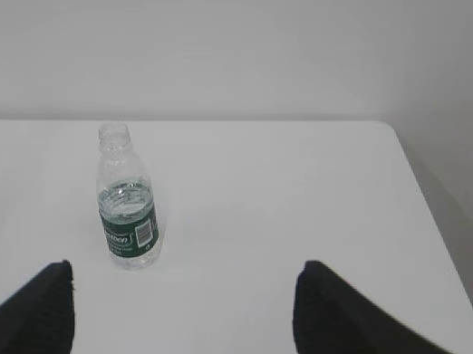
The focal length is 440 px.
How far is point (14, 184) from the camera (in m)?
0.65
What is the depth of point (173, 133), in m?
0.73
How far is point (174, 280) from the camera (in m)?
0.50
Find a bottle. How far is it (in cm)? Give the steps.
Position in the image: (123, 181)
Opposite edges: (113, 123), (136, 268)
Size in the image = √((136 - 113)² + (268 - 123)²) = 147 px
Actual size ≈ 16.9 cm
Depth = focal length × actual size / size in the image = 440 × 16.9 / 147 = 50.6 cm
